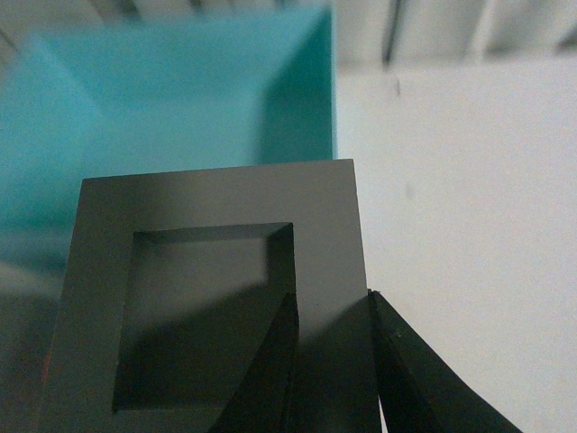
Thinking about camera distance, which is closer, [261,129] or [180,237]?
[180,237]

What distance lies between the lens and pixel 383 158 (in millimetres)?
368

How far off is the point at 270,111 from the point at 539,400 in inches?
14.23

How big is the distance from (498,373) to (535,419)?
0.111 ft

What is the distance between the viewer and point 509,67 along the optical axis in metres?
0.404

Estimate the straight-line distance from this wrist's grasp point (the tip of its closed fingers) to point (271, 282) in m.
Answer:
0.016

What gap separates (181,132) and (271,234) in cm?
34.8

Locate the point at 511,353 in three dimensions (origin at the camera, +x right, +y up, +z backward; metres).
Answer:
(0.169, -0.100, -0.269)

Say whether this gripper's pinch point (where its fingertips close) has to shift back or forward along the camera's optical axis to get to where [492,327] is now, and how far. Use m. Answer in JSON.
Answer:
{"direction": "forward", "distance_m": 0.180}

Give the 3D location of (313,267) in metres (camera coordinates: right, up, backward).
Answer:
(0.007, -0.013, -0.099)

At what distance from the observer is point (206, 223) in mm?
107

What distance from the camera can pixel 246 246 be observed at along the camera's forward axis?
114 mm

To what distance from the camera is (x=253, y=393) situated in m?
0.065

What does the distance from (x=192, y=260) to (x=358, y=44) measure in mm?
368

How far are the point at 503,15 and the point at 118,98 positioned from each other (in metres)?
0.441

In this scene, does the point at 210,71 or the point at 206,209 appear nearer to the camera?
the point at 206,209

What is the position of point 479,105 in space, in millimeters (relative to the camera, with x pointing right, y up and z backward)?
(205, 125, -384)

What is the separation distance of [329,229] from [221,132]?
0.338 meters

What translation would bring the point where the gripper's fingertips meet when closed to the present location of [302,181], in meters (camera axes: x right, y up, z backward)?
(-0.004, 0.034, -0.009)

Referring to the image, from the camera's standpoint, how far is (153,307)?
0.360 ft

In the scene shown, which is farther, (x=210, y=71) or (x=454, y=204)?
(x=210, y=71)

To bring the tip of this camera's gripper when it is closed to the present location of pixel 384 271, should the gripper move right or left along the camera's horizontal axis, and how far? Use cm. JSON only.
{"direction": "right", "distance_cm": 7.5}

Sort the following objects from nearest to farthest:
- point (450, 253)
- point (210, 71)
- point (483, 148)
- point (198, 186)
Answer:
1. point (198, 186)
2. point (450, 253)
3. point (483, 148)
4. point (210, 71)

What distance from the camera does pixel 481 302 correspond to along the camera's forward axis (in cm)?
28.9

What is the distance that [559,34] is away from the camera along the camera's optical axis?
38.8 centimetres

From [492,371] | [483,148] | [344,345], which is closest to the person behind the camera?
[344,345]

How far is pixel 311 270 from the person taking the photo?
0.098 m
